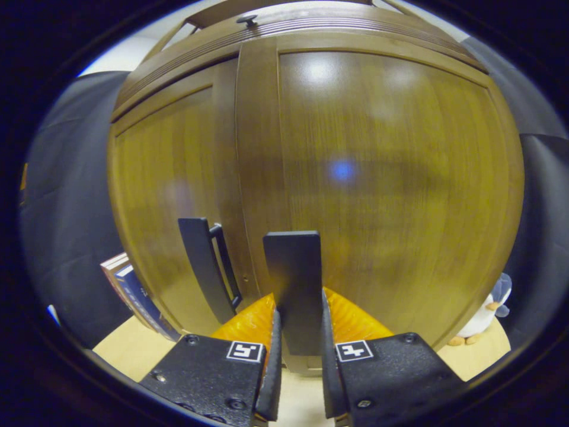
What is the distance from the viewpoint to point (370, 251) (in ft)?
0.454

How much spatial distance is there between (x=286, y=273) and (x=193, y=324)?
0.308 m

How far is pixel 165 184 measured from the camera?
17.9 centimetres

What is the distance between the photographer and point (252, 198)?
145 millimetres

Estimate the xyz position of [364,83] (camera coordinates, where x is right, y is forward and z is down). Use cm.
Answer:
(5.6, 9.9, -10.9)

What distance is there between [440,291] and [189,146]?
0.310 m

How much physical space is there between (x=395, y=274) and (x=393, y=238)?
4.2 cm

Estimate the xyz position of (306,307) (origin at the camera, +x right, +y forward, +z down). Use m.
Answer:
(0.013, 0.106, 0.067)

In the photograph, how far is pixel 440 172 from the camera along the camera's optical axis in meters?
0.105

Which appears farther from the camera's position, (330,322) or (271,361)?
(330,322)

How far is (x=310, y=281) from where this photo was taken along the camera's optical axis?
0.339 ft

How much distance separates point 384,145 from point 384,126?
16mm

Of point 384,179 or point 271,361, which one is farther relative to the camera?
point 384,179

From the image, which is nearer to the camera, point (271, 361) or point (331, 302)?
point (271, 361)

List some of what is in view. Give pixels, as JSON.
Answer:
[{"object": "small plush toy", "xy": [480, 323]}]

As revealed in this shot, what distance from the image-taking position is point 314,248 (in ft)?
0.327

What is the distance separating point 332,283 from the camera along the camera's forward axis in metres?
0.158

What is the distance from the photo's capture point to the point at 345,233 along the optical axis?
5.45 inches
